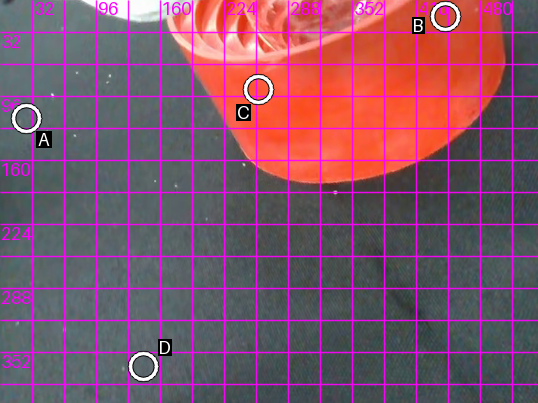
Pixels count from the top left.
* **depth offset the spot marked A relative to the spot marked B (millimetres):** 127
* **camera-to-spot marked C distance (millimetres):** 151
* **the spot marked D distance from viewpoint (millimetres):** 164
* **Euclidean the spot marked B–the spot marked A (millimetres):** 201
